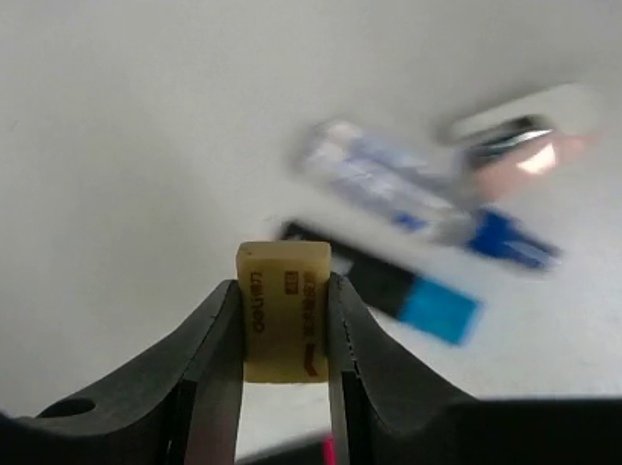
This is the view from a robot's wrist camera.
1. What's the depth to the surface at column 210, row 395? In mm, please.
I'd say 96 mm.
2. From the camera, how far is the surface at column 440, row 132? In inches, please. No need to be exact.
Estimated at 12 in.
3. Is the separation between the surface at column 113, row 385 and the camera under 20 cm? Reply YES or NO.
YES
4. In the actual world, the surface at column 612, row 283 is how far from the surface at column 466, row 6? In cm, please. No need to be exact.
16 cm
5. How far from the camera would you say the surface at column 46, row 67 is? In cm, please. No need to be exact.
Somewhere near 34 cm.
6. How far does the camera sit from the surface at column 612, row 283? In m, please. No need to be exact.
Looks like 0.29 m.
